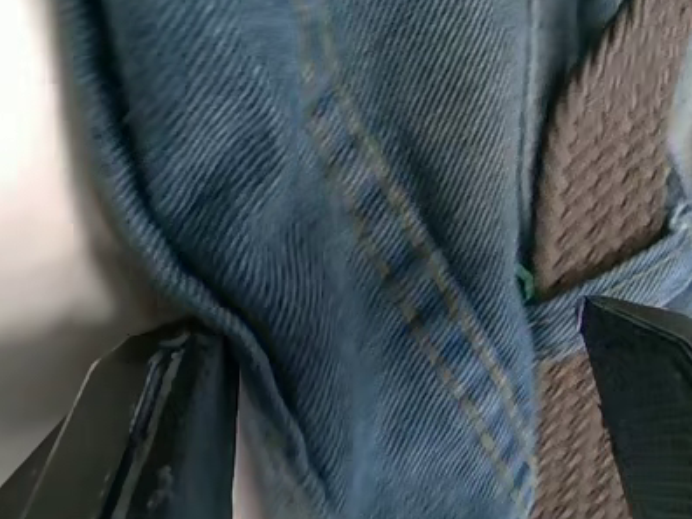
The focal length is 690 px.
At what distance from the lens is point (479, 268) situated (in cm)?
11.2

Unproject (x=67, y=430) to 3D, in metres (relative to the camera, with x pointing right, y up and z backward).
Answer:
(-0.027, -0.016, -0.065)

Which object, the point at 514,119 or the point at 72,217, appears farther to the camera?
the point at 514,119

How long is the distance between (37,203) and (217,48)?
0.03 m

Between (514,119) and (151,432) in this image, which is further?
(514,119)

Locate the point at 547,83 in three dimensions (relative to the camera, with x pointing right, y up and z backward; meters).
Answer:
(0.038, 0.033, -0.131)

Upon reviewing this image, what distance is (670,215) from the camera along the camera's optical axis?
14.6 cm

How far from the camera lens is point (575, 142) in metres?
0.13

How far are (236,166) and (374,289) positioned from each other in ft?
0.11

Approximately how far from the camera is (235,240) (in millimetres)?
82

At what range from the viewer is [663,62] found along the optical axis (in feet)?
0.46

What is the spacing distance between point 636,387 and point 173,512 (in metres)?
0.06

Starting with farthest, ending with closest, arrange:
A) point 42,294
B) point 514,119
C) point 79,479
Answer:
1. point 514,119
2. point 42,294
3. point 79,479

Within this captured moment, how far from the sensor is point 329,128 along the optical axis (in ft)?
0.31

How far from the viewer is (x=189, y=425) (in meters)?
0.07

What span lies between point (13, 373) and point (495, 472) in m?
0.08

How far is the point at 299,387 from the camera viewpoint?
0.304 feet

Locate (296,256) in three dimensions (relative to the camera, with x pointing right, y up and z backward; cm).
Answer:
(-0.6, 0.0, -8.9)

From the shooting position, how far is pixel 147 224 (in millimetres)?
80

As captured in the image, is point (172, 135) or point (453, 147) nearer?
point (172, 135)

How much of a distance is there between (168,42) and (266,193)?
2.0 centimetres

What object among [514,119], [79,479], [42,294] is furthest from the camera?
[514,119]

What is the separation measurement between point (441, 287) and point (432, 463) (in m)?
0.03
